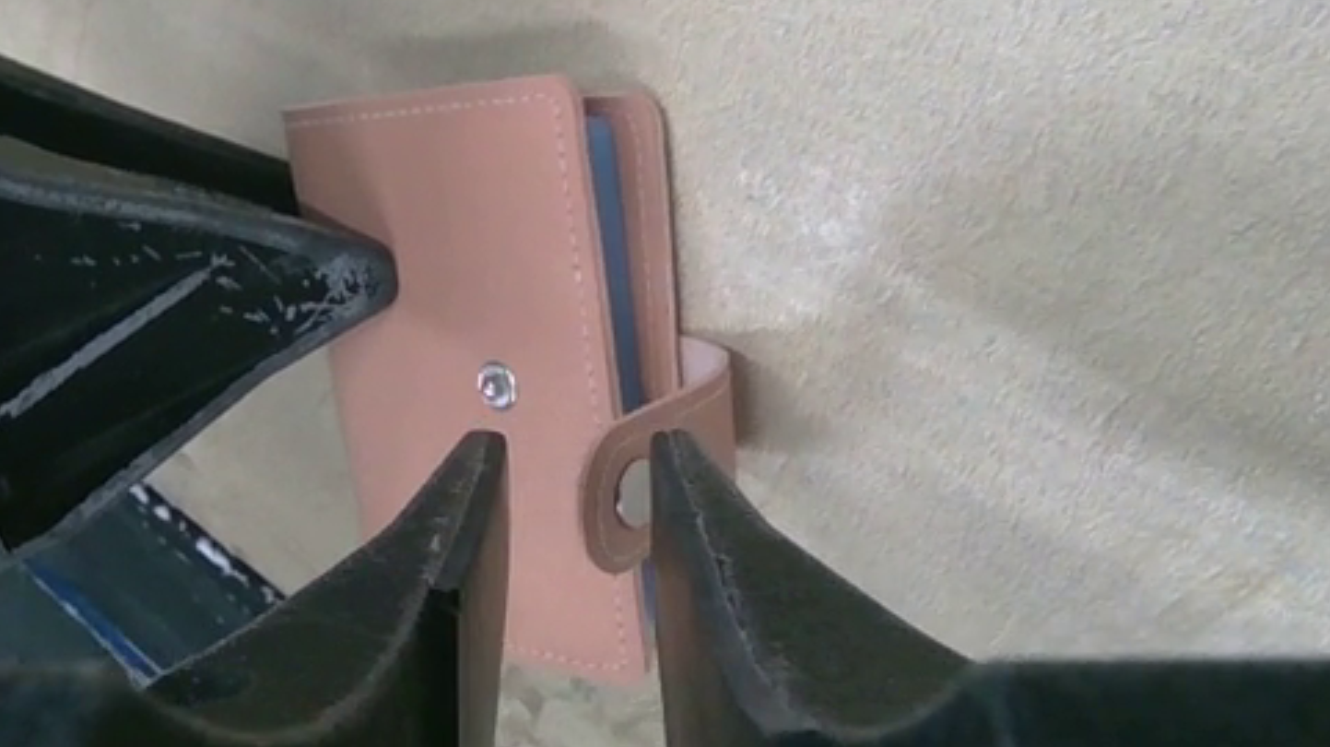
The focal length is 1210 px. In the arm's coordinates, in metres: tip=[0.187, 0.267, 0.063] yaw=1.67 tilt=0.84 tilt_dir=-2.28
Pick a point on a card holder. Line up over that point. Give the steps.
Card holder: pixel (449, 170)
Spot straight below the gripper: (788, 337)
Gap right in the image ≈ -0.054 m
Gap up in the image ≈ 0.023 m
Image right, in the arm's axes = (cos(yaw), sin(yaw)) = (cos(1.67), sin(1.67)) = (-0.099, 0.995)
Image up, in the arm's axes = (-sin(yaw), cos(yaw)) = (-0.995, -0.099)
Move = gap right × image right + gap up × image up = -0.054 × (-0.099, 0.995) + 0.023 × (-0.995, -0.099) = (-0.018, -0.056) m
New position = tip + move = (0.187, 0.267) + (-0.018, -0.056) = (0.169, 0.211) m
Distance to move = √((-0.018)² + (-0.056)²) = 0.059 m
Already lined up (within 0.02 m)? 0.059 ≥ 0.02, so no
